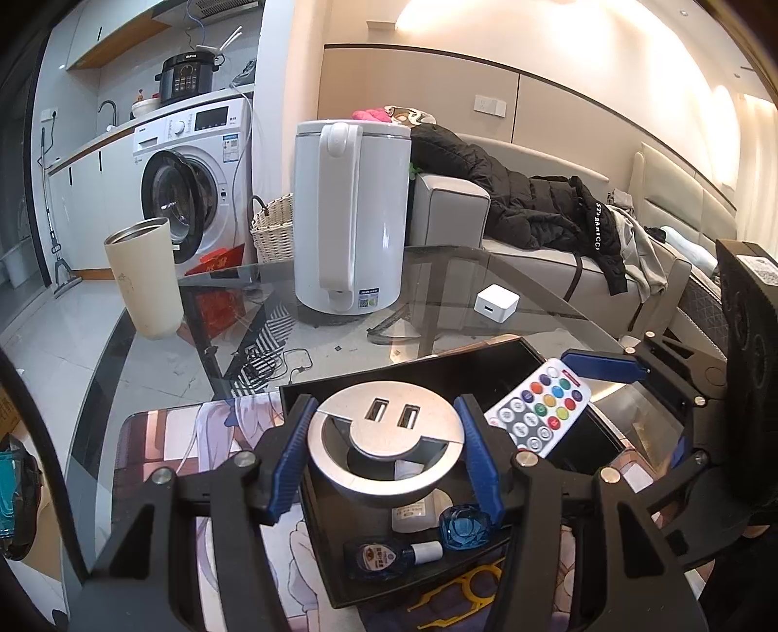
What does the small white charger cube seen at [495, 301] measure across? about 0.054 m
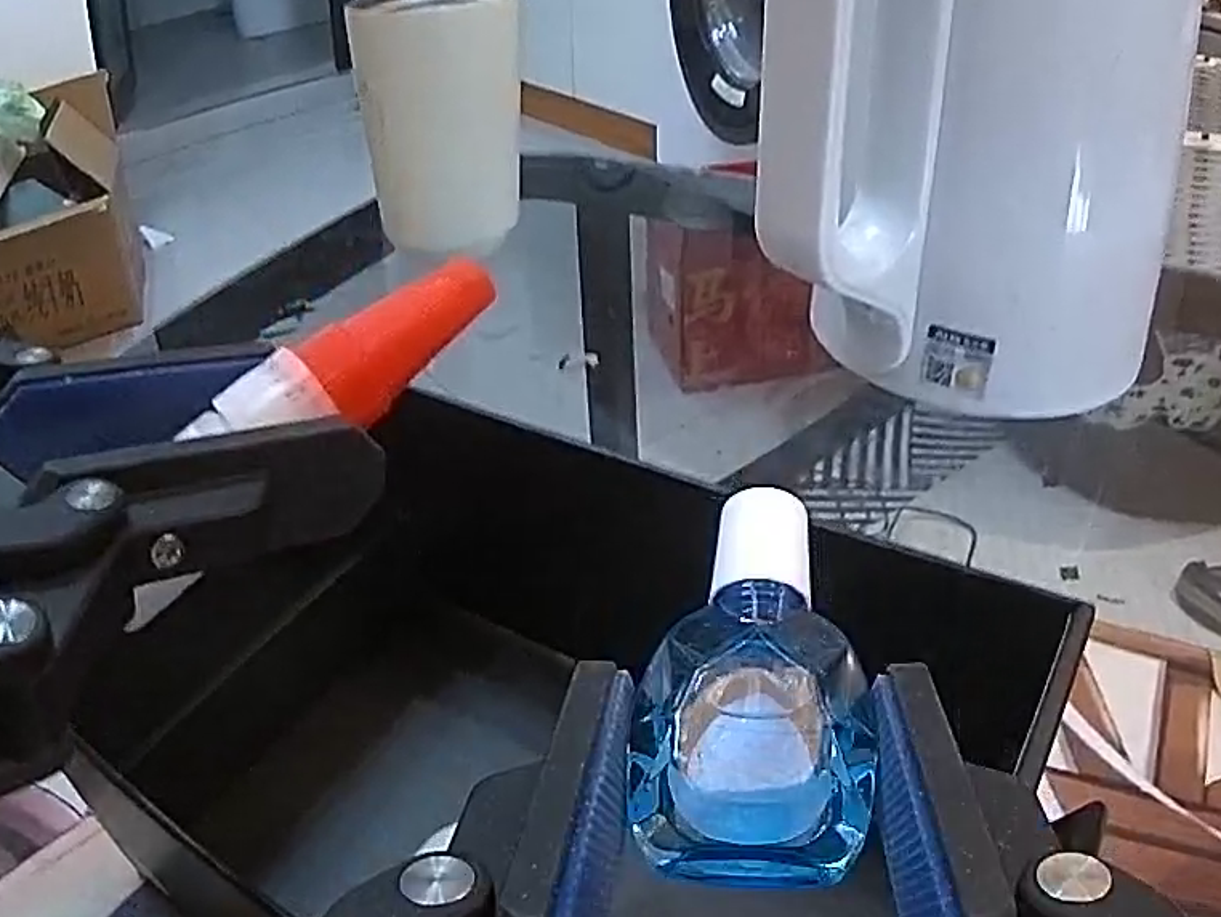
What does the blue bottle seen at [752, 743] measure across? about 0.028 m
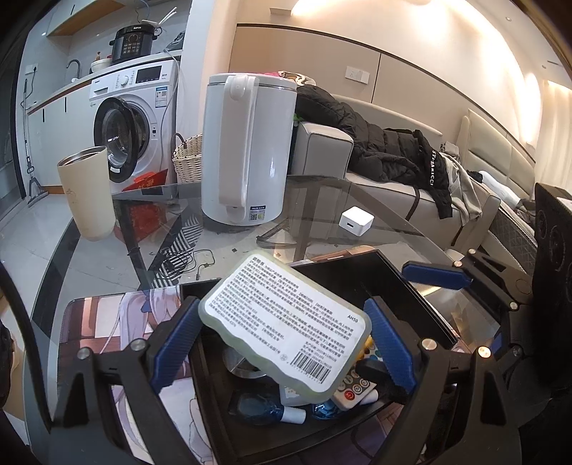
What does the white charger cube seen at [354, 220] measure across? about 0.052 m
